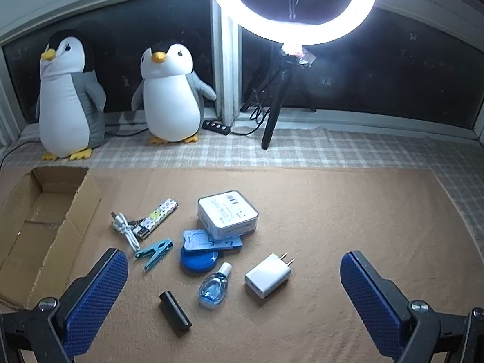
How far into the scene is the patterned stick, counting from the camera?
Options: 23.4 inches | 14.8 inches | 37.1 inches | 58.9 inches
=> 14.8 inches
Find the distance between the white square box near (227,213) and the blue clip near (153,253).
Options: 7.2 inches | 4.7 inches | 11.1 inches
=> 4.7 inches
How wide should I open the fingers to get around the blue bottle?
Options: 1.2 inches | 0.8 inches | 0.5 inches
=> 1.2 inches
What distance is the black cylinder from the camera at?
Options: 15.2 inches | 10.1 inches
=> 10.1 inches
